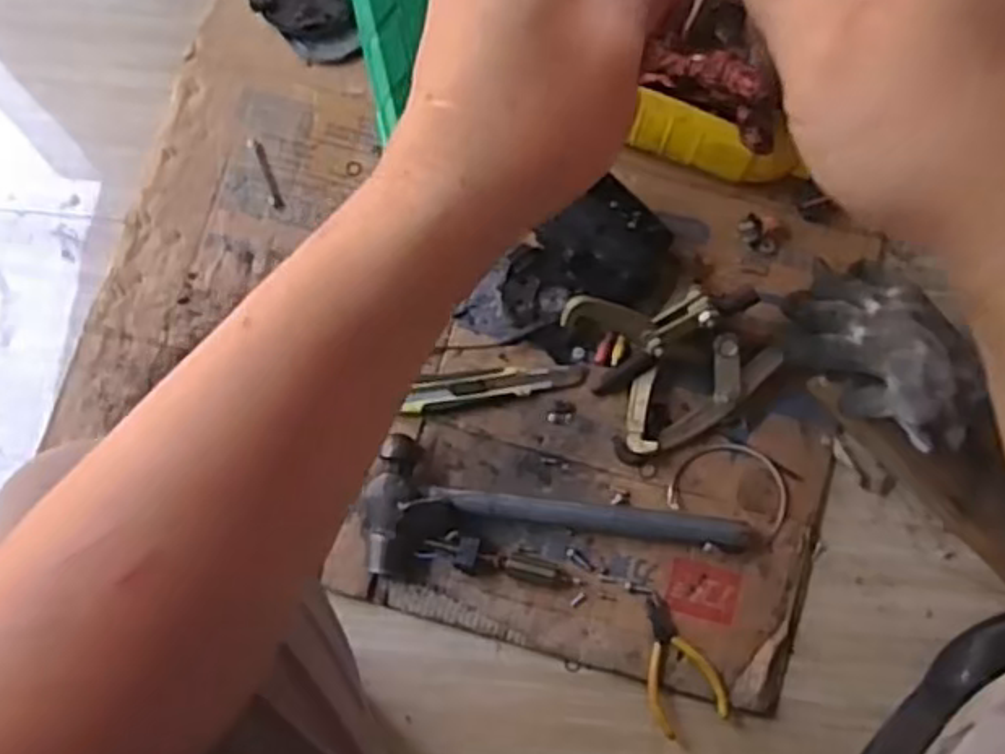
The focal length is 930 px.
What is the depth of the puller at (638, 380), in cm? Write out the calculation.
Opposite edges: (561, 314), (780, 365)
Real size across the line of sight ≈ 19.3 cm
Apparent size = √((780 - 561)² + (365 - 314)²) = 225 px
Distance from the camera = focal length · real size / apparent size = 930 · 19.3 / 225 = 79.8 cm
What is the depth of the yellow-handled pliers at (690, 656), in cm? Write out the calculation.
Opposite edges: (654, 593), (680, 742)
Real size across the line of sight ≈ 13.0 cm
Apparent size = √((680 - 654)² + (742 - 593)²) = 151 px
Distance from the camera = focal length · real size / apparent size = 930 · 13.0 / 151 = 80.1 cm
